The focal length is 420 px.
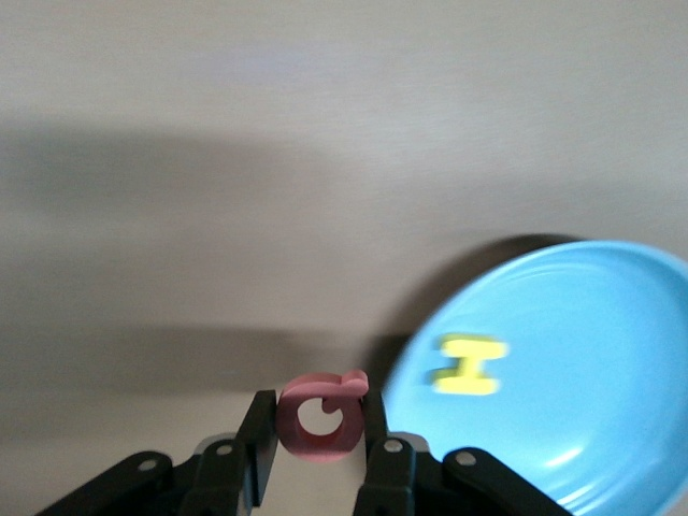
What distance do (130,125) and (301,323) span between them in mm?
110

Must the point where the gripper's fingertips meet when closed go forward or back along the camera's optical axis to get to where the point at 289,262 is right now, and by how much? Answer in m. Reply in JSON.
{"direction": "forward", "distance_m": 0.024}

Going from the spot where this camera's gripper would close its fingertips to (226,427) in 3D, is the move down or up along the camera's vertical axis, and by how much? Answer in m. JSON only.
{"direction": "down", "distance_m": 0.023}

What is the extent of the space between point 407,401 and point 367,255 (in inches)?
3.04

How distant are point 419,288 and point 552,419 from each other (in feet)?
0.383

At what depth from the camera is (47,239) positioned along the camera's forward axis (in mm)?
168

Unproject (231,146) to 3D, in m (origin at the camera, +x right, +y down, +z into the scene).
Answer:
(-0.047, -0.047, 0.172)

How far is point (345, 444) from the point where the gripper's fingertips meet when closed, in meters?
0.019

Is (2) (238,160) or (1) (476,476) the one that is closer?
(1) (476,476)

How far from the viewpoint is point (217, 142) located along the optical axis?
170 millimetres

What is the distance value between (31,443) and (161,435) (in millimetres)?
56

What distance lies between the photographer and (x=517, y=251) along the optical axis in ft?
0.676

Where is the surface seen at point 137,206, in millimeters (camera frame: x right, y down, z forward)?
(-87, -22, 171)

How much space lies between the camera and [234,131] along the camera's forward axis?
17.0cm

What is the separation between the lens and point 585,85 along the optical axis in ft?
0.627

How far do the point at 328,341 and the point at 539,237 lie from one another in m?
0.116

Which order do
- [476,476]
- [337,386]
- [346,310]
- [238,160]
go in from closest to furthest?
[476,476] < [337,386] < [238,160] < [346,310]

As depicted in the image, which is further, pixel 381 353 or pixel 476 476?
pixel 381 353

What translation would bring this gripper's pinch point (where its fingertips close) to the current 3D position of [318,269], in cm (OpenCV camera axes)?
(-0.2, -5.5, 2.7)

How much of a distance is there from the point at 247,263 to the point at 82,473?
13.1 centimetres

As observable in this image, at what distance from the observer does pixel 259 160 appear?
0.574 ft

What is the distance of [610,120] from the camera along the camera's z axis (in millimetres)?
198

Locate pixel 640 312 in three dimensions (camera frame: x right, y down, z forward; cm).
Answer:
(15.8, 2.8, 22.1)

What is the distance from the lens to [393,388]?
0.631 ft

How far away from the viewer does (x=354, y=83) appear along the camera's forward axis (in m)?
0.174

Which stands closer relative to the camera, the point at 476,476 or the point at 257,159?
the point at 476,476

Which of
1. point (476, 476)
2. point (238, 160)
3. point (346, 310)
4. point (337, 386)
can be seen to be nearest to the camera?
point (476, 476)
